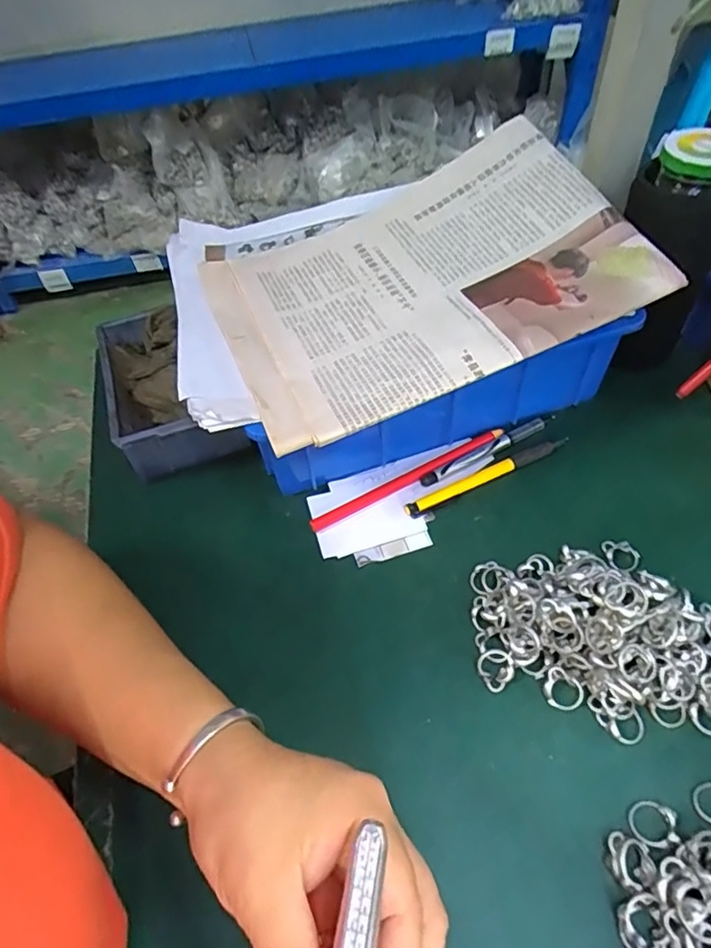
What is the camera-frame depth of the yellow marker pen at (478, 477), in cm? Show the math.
Edge pixels: (406, 512), (567, 438)
True size across the line of sight ≈ 13.1 cm
Size in the image = √((567 - 406)² + (512 - 438)²) = 177 px
Focal length ≈ 560 px
Depth = focal length × true size / size in the image = 560 × 13.1 / 177 = 41.4 cm
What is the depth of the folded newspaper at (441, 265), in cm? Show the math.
Edge pixels: (237, 369), (607, 202)
True size across the line of sight ≈ 28.7 cm
Size in the image = √((607 - 237)² + (369 - 202)²) = 406 px
Depth = focal length × true size / size in the image = 560 × 28.7 / 406 = 39.6 cm
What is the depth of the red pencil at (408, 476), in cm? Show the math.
Edge pixels: (311, 528), (503, 430)
True size across the line of sight ≈ 16.0 cm
Size in the image = √((503 - 311)² + (528 - 430)²) = 216 px
Depth = focal length × true size / size in the image = 560 × 16.0 / 216 = 41.5 cm
